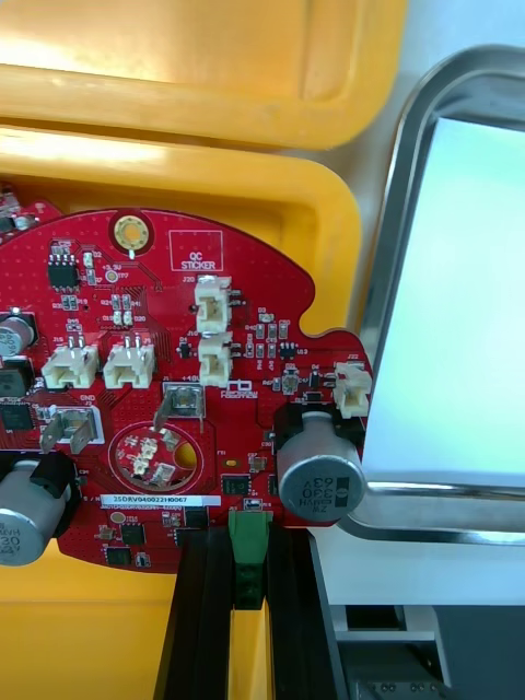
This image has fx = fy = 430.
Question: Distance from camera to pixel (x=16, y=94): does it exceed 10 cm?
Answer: Yep

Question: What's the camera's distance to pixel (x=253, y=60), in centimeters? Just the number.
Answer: 19.5

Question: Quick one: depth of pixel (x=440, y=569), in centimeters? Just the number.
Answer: 31.2

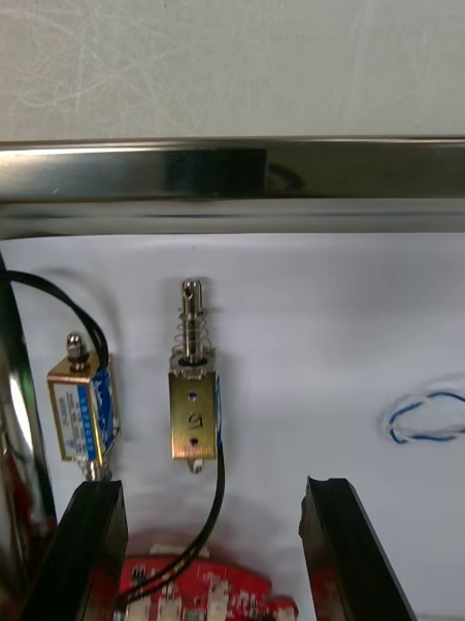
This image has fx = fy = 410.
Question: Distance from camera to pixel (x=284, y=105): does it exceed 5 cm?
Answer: Yep

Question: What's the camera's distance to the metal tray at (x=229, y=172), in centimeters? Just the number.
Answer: 8.2

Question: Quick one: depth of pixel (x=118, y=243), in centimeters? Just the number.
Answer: 11.3

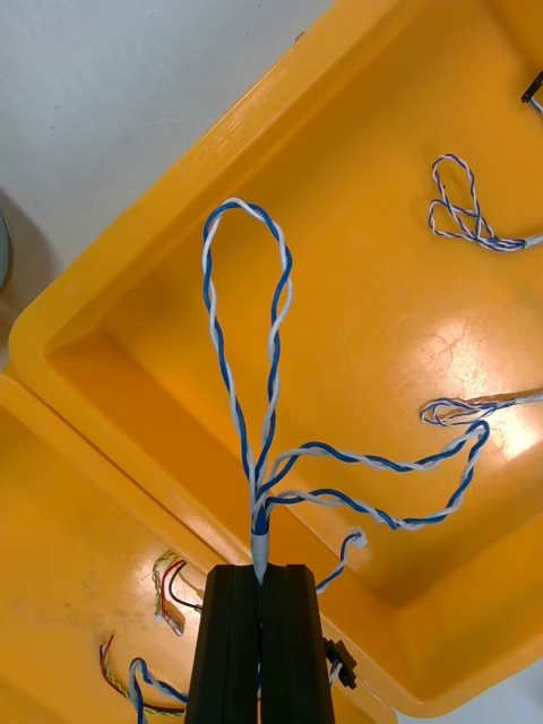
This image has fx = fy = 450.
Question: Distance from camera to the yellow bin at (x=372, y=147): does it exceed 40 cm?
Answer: Nope

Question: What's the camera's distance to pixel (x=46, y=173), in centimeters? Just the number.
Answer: 24.1

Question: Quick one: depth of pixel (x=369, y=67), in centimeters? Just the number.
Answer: 22.7

